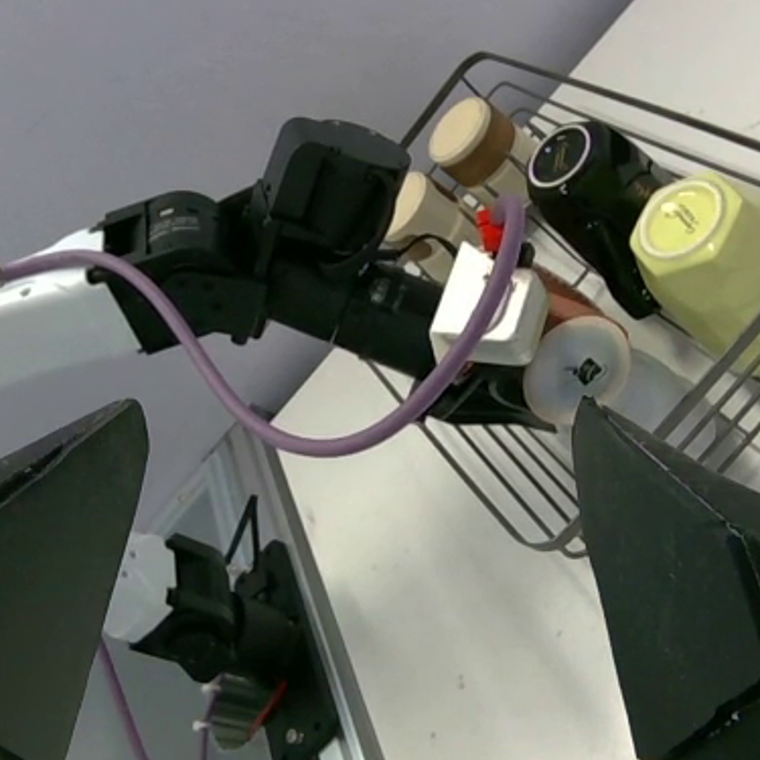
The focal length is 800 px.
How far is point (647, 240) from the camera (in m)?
0.430
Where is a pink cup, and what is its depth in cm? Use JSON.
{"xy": [578, 369], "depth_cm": 44.2}
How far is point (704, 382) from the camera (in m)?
0.393
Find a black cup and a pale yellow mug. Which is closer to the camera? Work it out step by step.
Black cup: at (592, 175), depth ≈ 49.4 cm
Pale yellow mug: at (714, 256), depth ≈ 39.7 cm
Compare the depths: 39.7 < 49.4
Closer: pale yellow mug
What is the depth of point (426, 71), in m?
0.780
